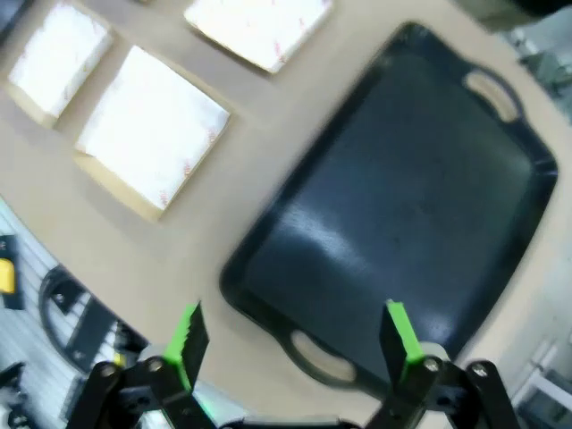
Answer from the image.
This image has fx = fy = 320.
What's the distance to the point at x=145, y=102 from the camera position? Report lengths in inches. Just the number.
12.9
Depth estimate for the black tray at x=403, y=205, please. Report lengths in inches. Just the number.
13.3
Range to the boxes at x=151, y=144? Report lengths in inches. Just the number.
13.0
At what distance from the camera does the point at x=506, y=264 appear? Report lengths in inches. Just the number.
13.2
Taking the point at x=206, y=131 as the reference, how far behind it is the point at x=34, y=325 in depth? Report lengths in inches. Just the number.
5.7
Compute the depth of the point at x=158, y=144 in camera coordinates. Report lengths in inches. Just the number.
13.0
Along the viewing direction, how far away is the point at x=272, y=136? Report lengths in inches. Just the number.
13.2
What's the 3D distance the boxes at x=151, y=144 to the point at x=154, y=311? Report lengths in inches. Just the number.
7.4
